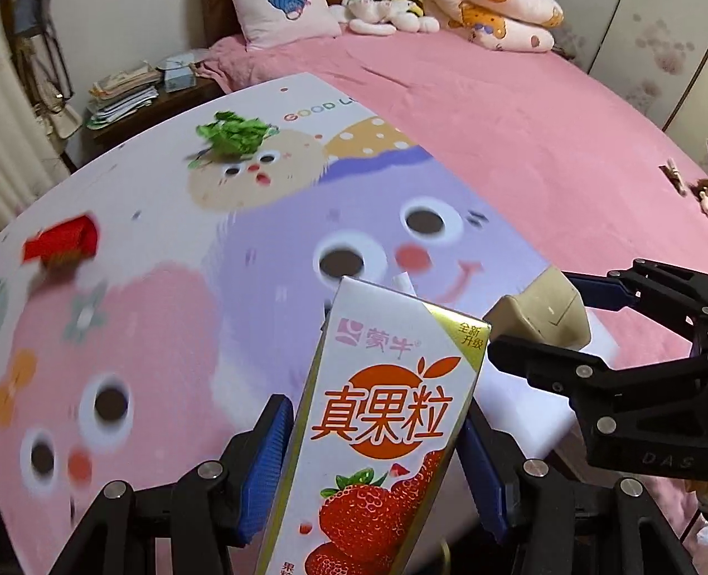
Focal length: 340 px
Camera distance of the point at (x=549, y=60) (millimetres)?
1401
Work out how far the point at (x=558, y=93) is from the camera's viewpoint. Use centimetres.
105.2
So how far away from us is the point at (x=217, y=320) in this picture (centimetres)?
27.3
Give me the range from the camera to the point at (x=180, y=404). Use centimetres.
23.3
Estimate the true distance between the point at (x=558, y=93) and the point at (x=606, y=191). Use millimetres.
683
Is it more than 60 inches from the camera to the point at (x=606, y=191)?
No.
